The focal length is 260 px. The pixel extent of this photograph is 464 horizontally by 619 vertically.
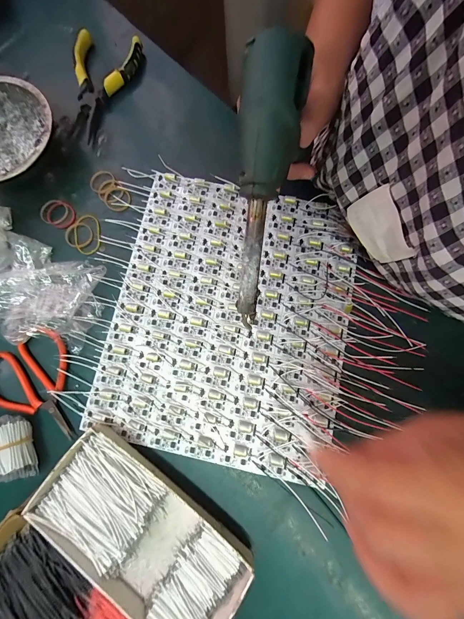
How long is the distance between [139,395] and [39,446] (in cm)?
10.8

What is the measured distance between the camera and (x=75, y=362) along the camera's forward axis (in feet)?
0.860

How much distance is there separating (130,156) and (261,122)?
0.216 metres

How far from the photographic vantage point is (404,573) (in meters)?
0.119

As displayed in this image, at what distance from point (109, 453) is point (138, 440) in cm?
2.7

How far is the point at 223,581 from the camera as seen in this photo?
0.217 metres

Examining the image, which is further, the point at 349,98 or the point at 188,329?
the point at 188,329

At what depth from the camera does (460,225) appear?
0.164 meters

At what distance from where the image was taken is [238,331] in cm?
26.7

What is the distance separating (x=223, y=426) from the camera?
25.2 cm

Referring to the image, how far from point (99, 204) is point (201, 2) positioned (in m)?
0.646

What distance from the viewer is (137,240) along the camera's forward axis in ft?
0.942

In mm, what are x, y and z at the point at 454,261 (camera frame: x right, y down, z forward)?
(145, -31, 167)

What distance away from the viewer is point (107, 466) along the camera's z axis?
230 millimetres

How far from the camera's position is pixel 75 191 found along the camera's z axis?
29.9cm

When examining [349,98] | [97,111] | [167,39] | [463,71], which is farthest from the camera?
[167,39]

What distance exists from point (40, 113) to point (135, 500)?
413mm

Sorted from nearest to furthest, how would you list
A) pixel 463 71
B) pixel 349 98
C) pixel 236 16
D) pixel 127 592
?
pixel 463 71, pixel 349 98, pixel 127 592, pixel 236 16

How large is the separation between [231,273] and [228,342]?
7.5cm

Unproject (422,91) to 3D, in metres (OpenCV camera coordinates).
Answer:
(0.117, -0.134, 0.157)

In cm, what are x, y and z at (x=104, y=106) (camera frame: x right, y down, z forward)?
(-15.3, -24.3, 30.7)

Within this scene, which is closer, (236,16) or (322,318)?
(322,318)

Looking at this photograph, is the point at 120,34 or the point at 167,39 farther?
the point at 167,39
